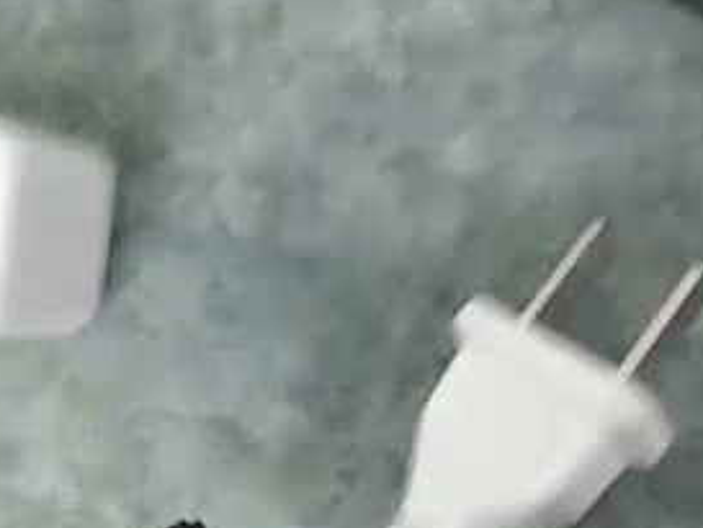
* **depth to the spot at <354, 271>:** 13.6 centimeters
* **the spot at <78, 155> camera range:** 12.7 centimeters
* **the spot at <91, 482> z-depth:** 14.0 centimeters
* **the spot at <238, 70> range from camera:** 13.9 centimeters
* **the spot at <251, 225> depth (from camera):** 13.8 centimeters
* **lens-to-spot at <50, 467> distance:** 14.0 centimeters
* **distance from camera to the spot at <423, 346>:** 13.4 centimeters
